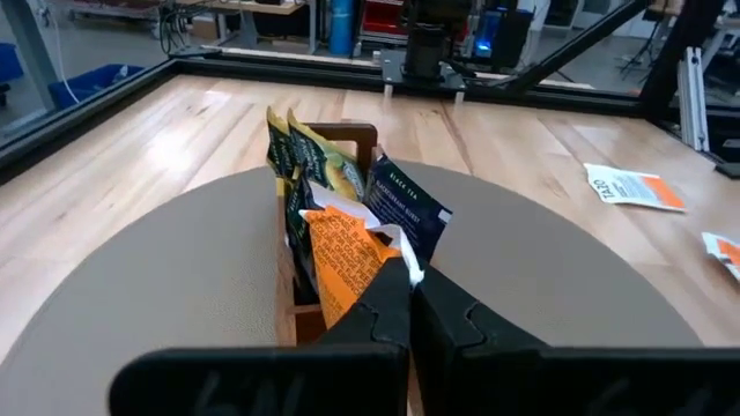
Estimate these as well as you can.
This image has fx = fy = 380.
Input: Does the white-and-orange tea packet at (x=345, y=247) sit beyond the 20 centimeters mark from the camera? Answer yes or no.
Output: No.
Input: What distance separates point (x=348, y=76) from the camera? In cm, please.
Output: 55.8 centimeters.
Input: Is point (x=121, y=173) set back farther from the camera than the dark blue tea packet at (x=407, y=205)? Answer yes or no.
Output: Yes.
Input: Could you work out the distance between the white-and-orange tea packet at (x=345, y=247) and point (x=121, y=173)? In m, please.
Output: 0.283 meters.
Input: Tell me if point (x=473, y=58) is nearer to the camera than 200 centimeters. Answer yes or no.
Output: No.
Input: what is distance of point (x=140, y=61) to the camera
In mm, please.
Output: 2766 millimeters.
